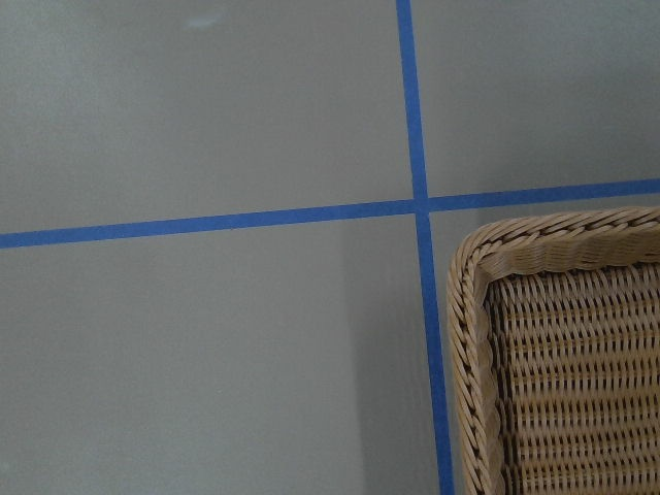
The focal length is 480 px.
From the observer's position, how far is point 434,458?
0.327 metres

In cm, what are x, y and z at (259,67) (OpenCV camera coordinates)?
(-5.0, -13.0, 34.2)

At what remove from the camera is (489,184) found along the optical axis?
338 millimetres

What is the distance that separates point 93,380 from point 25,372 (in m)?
0.049

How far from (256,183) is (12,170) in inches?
6.89

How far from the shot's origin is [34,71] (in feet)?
1.128

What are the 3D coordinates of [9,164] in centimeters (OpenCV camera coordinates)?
(-22.9, -6.1, 34.2)

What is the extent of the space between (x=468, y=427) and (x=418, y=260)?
0.382 feet

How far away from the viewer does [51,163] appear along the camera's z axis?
341mm

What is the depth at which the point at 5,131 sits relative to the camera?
34.2 centimetres

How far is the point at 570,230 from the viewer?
0.868ft

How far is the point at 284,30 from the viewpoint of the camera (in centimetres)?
34.3

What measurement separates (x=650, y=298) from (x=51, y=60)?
44.5cm

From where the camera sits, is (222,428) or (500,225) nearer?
(500,225)

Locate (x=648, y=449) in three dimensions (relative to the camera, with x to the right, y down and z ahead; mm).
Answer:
(206, 129, 307)

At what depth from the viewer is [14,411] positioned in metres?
0.332

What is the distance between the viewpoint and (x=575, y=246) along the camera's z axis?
0.282m

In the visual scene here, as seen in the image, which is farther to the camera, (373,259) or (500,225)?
(373,259)

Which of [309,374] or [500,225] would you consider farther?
[309,374]

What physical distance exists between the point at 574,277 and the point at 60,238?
0.354 m

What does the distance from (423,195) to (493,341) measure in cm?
11.0
